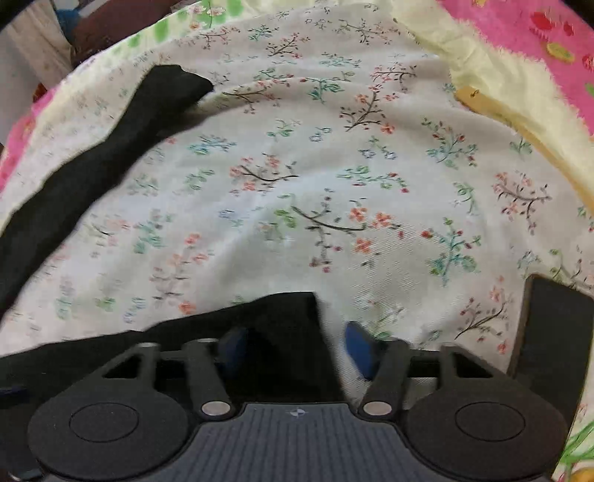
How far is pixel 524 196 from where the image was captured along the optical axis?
17.9 centimetres

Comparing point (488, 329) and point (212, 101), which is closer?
point (488, 329)

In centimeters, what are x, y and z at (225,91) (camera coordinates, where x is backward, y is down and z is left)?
(-27.8, -20.2, 9.0)

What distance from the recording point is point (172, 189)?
232mm

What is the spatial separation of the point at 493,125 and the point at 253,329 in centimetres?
28.3

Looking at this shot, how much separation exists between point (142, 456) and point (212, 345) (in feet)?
0.185

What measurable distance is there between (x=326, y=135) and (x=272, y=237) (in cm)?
11.6

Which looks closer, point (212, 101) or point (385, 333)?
point (385, 333)

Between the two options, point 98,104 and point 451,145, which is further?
point 98,104

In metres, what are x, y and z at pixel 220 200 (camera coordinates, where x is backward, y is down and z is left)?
(-0.210, -0.047, 0.063)

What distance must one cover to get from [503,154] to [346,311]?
213 millimetres

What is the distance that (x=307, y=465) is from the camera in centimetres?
3.9

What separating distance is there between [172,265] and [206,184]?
77mm

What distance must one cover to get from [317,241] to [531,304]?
0.560ft

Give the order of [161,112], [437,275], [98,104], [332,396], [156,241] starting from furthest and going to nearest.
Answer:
[98,104]
[161,112]
[156,241]
[437,275]
[332,396]

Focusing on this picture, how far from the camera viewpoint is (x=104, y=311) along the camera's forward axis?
194 mm

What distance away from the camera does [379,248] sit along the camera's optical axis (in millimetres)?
169

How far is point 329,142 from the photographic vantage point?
22.7 cm

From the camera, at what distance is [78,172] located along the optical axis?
284mm

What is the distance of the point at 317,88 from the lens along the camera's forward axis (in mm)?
255

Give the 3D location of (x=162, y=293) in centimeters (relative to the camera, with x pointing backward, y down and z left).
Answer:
(-19.0, 2.7, 10.5)

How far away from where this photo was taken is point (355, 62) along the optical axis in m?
0.269

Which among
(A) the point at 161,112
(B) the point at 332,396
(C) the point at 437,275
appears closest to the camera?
(B) the point at 332,396
